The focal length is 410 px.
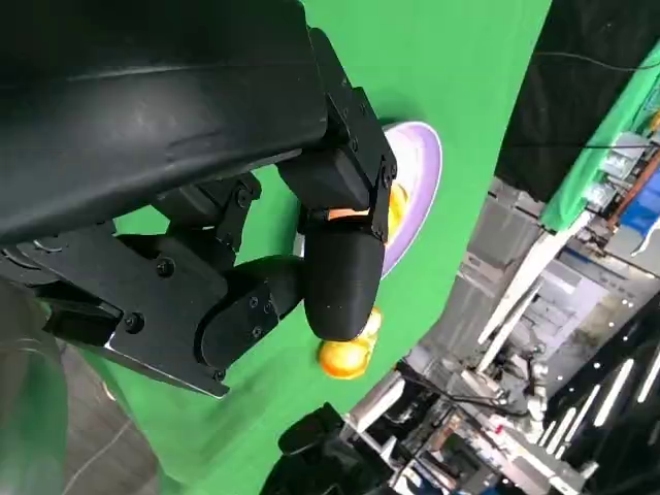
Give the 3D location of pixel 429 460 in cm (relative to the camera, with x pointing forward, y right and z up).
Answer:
(351.7, 81.8, -185.1)

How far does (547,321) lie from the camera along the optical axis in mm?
4444

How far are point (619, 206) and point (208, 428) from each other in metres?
1.13

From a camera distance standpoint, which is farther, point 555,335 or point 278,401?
point 555,335

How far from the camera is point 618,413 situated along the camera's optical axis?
3930mm

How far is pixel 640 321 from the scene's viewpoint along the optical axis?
13.207 ft

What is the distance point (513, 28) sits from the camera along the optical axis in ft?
1.41

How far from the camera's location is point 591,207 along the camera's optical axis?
1.16 meters

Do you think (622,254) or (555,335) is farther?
(555,335)

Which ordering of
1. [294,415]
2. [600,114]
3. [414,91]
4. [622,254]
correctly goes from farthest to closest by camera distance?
1. [622,254]
2. [600,114]
3. [294,415]
4. [414,91]

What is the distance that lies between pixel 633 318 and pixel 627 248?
3526 mm

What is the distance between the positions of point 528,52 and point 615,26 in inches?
17.24

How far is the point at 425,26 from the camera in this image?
31.2 centimetres

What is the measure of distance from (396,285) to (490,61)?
0.31 m

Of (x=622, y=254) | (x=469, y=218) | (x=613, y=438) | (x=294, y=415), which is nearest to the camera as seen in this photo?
(x=294, y=415)

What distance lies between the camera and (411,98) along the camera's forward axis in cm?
35.4

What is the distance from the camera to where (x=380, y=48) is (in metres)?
0.29

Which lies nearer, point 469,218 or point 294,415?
point 294,415

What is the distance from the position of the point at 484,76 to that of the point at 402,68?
0.17 meters

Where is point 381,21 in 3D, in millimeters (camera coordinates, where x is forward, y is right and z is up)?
(272, 31, 155)

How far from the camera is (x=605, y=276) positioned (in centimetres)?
411.8

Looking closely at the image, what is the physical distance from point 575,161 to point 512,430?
2654 millimetres

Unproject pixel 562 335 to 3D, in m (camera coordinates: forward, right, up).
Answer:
(4.392, 2.472, -0.948)
